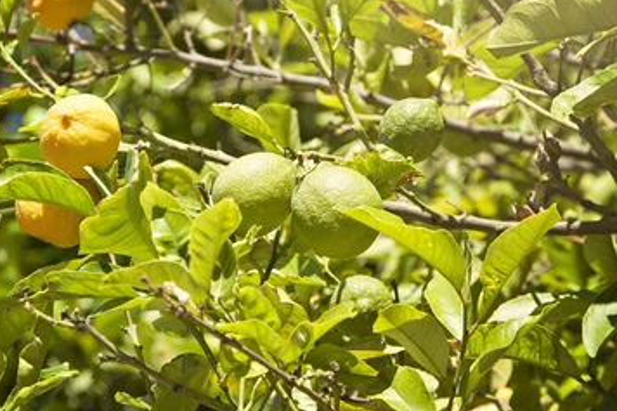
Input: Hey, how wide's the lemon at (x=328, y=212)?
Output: approx. 2.5 in
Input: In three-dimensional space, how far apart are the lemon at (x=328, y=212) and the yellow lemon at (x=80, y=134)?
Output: approx. 8.0 in
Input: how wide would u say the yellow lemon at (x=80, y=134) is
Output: approx. 2.4 in
